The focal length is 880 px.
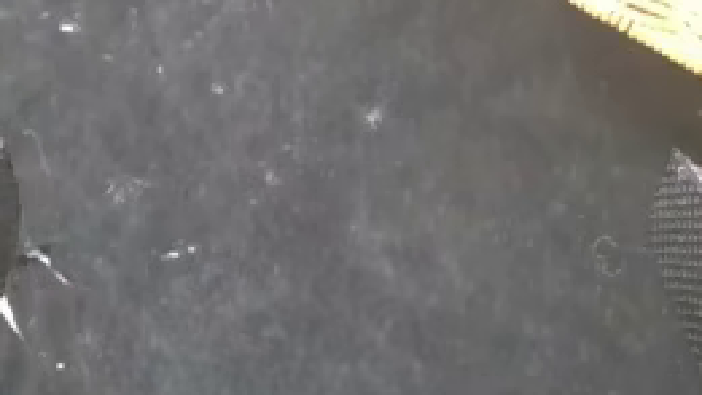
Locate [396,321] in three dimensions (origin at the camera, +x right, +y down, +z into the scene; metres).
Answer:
(0.012, 0.035, 0.247)

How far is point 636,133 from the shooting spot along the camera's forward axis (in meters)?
0.26

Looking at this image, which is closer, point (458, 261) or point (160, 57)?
point (458, 261)

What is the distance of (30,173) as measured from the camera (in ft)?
0.93

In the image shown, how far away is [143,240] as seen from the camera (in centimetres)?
26.8

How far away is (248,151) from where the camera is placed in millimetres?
277

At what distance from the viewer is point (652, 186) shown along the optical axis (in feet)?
0.83

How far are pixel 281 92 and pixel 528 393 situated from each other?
121mm

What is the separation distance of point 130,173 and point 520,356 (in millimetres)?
134

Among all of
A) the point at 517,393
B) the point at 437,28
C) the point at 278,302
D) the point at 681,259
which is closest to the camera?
the point at 681,259

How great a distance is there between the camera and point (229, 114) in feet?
0.93

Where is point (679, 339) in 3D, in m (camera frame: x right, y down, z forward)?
(0.084, 0.037, 0.234)

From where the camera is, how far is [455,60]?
0.28 m

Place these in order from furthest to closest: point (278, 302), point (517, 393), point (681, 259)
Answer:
1. point (278, 302)
2. point (517, 393)
3. point (681, 259)

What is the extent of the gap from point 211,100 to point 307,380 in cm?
10.0

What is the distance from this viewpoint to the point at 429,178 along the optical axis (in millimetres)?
263

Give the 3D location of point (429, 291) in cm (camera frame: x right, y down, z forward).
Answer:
(2.1, 2.7, 24.9)

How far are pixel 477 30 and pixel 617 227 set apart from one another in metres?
0.08

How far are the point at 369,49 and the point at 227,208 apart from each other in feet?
0.23

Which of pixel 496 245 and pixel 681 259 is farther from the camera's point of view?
pixel 496 245

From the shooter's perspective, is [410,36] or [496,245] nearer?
[496,245]

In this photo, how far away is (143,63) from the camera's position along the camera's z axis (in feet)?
0.97

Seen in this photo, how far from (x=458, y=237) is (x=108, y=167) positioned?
0.377 feet
